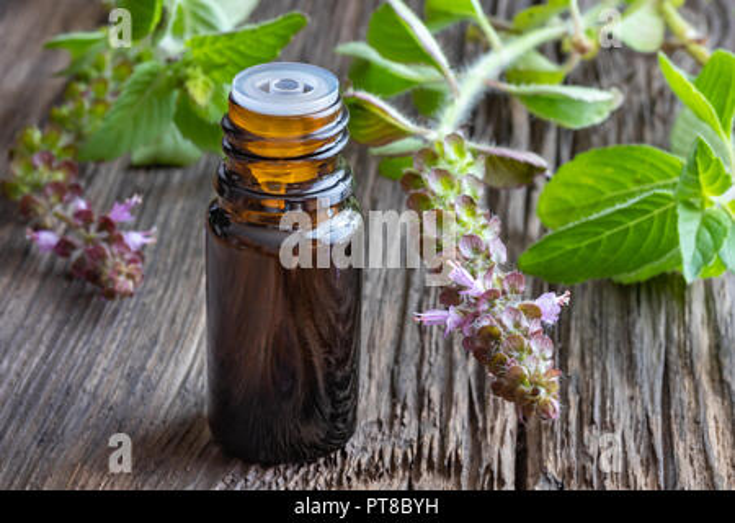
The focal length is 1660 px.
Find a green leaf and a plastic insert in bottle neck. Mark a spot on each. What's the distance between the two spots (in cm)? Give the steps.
Green leaf: pixel (606, 242), depth ~ 30.1 cm
Plastic insert in bottle neck: pixel (285, 89), depth ~ 25.9 cm
Difference across the image ~ 6.1 cm
Depth difference = 30.1 - 25.9 = 4.2 cm
Straight-line distance = sqrt(difference across the image**2 + depth difference**2) = sqrt(6.1**2 + 4.2**2) = 7.4 cm
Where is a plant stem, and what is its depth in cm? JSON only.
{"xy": [490, 72], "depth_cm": 36.0}
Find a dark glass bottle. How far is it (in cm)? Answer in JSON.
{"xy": [268, 298], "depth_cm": 26.9}
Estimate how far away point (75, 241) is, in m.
0.334
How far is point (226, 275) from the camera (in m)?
0.270
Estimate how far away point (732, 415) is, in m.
0.299
